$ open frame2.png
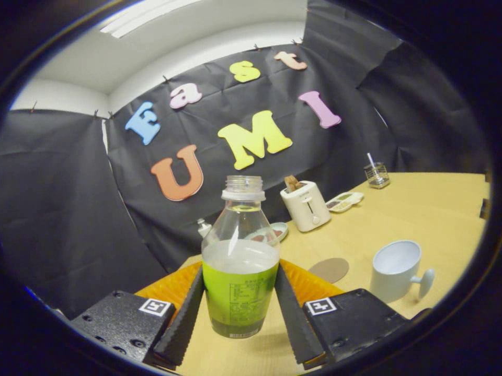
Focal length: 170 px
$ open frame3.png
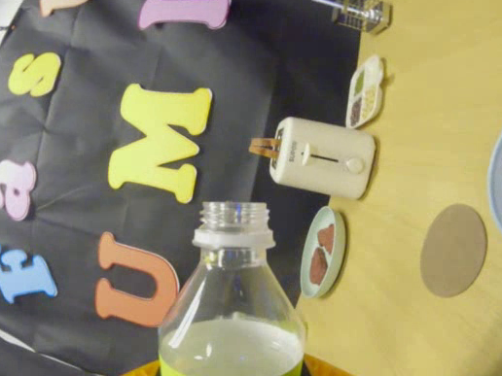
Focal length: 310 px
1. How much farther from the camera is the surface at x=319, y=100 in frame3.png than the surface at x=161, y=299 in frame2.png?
0.732 m
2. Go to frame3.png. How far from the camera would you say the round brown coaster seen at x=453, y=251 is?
0.282 m
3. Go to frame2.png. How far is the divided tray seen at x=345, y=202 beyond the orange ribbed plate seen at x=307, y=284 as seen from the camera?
0.544 m
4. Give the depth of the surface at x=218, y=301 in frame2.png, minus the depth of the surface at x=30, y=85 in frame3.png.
-0.781 m
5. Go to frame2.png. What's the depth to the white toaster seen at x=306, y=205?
0.546 m
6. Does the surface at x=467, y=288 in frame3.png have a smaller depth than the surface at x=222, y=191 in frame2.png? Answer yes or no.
yes
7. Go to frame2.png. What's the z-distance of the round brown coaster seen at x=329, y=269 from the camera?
0.299 m
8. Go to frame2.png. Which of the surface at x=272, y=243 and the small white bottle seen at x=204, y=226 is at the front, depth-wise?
the surface at x=272, y=243
